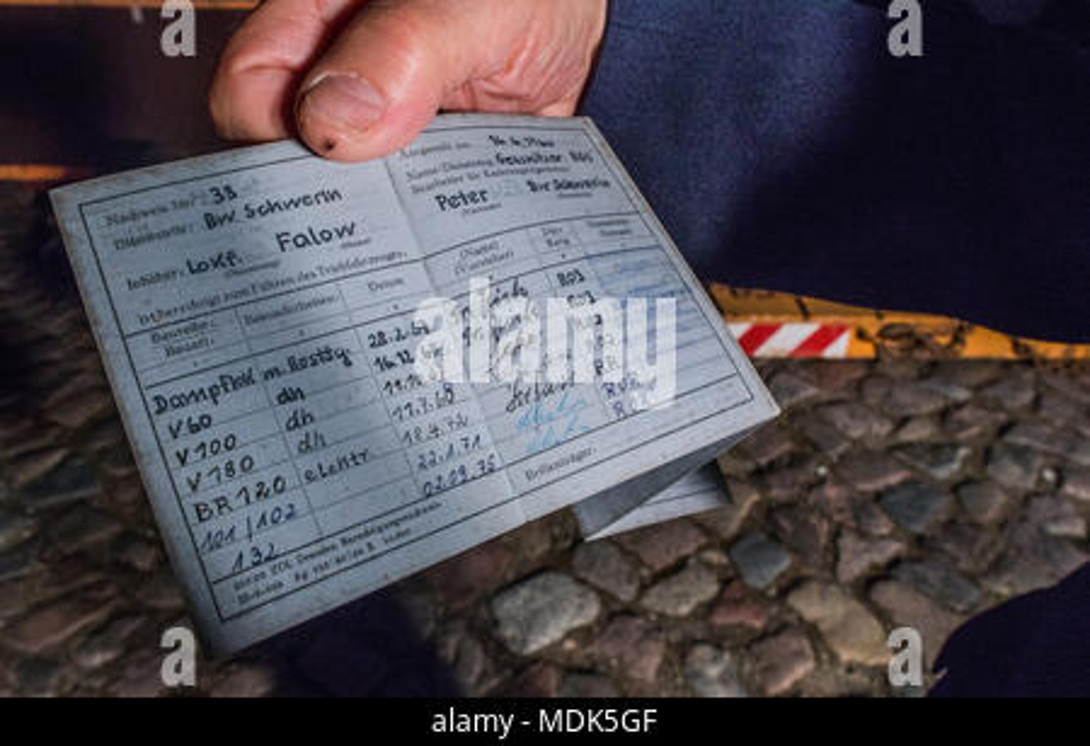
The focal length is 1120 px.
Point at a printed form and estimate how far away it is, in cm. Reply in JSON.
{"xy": [335, 359], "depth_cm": 24.9}
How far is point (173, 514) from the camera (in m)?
0.232
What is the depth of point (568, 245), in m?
0.275
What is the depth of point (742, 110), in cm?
33.7
